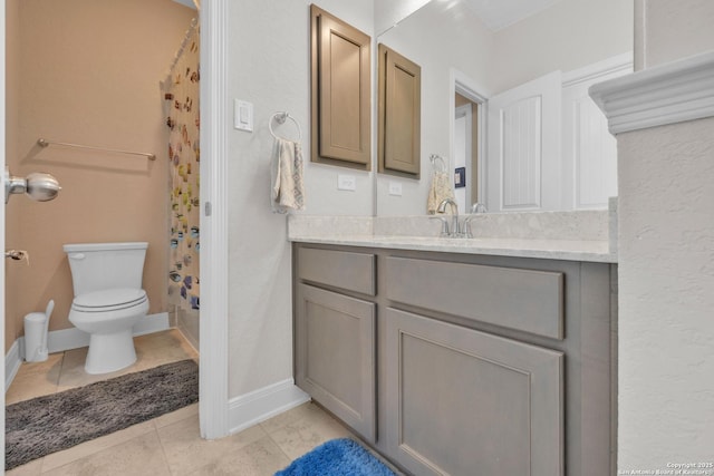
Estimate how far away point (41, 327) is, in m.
2.04
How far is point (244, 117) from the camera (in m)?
1.41
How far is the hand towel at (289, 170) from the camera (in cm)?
145.2
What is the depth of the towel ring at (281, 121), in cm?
152.5
